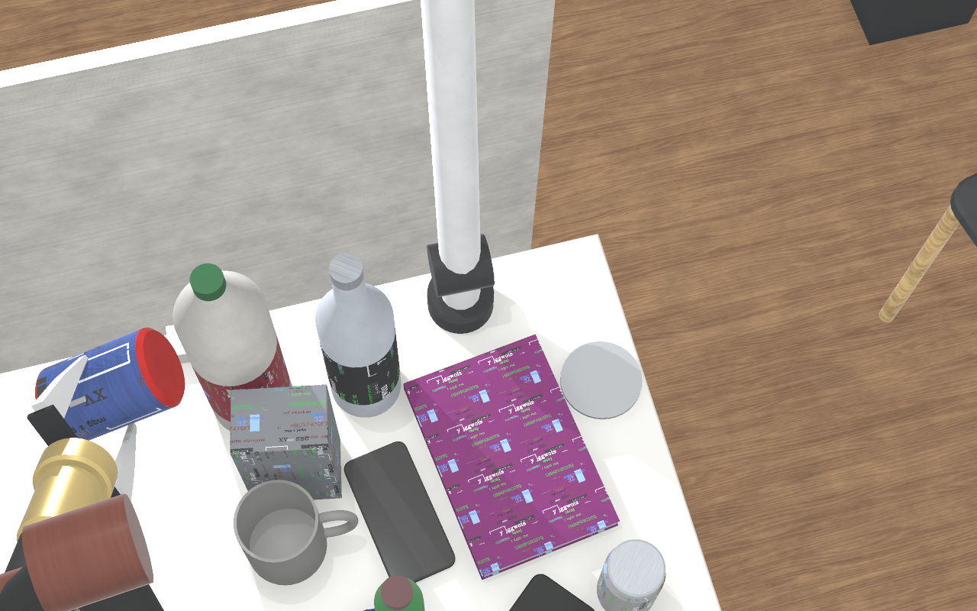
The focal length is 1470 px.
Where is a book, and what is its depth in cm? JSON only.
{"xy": [510, 456], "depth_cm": 154.9}
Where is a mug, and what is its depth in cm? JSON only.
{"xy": [285, 531], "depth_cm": 152.7}
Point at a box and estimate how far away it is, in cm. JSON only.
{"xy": [287, 438], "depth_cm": 139.2}
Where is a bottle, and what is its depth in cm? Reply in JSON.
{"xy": [398, 595], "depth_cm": 136.2}
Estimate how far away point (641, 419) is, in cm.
158.6
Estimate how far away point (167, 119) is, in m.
1.67
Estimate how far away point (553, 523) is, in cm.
152.1
